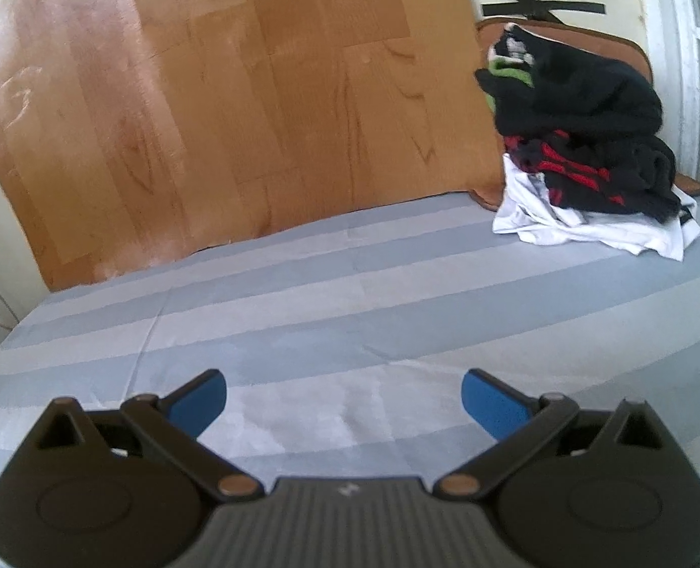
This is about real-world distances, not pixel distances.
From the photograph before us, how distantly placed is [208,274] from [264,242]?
0.280ft

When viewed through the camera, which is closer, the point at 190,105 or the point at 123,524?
the point at 123,524

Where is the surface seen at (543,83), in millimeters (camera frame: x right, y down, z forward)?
(179, -186, 280)

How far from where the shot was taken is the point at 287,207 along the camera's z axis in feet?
1.63

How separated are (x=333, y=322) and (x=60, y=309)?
0.46 metres

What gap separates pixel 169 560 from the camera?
39mm

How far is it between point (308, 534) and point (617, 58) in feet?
2.17

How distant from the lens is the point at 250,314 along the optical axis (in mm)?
335

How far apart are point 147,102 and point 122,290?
25.5 cm

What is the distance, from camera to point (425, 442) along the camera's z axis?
0.19 m

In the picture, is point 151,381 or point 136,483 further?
point 151,381

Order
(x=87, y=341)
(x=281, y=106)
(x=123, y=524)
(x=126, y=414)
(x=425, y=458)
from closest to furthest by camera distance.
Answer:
(x=123, y=524), (x=126, y=414), (x=425, y=458), (x=87, y=341), (x=281, y=106)

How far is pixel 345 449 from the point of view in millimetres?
198

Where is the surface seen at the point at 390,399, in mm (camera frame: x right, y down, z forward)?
(25, 71, 224)

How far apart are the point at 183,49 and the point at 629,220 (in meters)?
0.53

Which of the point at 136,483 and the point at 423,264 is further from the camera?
the point at 423,264

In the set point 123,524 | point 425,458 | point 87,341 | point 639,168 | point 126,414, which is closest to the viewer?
point 123,524

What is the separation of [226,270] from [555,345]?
35.2 centimetres

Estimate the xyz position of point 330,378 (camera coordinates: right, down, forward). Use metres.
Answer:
(-0.013, 0.064, 0.249)

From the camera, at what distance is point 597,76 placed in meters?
0.26

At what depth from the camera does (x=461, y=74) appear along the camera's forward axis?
0.42 meters

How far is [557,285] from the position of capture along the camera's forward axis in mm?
279

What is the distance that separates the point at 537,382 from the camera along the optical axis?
20.5cm
